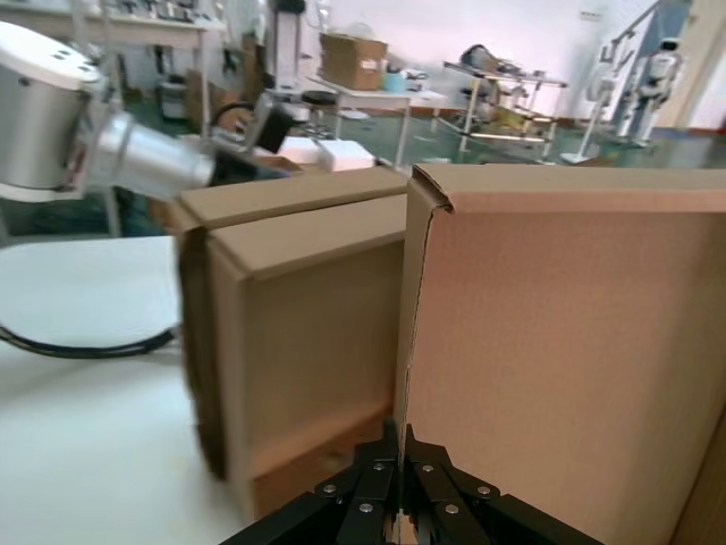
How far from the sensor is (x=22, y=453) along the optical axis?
1.230 ft

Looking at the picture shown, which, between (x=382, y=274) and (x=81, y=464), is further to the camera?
(x=81, y=464)

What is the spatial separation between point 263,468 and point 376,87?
9.228ft

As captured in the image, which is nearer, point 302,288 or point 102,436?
point 302,288

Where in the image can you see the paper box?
[567, 363]

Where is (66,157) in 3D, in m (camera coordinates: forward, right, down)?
(0.358, -0.244, -0.096)

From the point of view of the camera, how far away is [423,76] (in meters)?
3.07

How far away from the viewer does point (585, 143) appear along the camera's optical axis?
4.88m

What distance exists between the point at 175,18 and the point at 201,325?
2.54m

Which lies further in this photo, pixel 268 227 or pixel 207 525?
pixel 207 525

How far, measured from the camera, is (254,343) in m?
0.24

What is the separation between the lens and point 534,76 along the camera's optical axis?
4449 mm

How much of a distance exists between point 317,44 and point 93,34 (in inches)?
95.26

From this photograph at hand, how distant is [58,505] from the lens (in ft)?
1.12

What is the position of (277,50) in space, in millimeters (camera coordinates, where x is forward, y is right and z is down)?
(3865, -771, -1965)

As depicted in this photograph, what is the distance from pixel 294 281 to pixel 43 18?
89.95 inches

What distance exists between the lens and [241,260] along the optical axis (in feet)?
0.72

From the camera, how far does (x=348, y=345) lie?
0.28m
